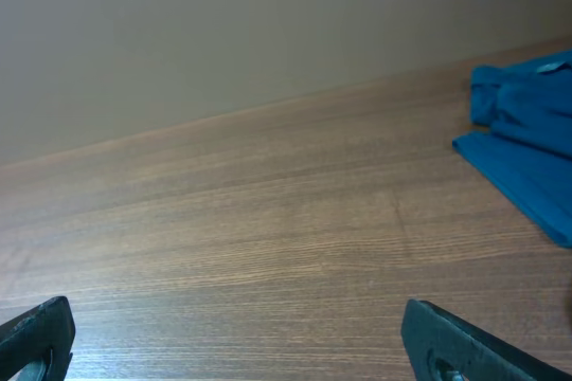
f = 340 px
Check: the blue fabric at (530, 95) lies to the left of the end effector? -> No.
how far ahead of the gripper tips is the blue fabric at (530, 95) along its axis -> Looks like 290 mm.
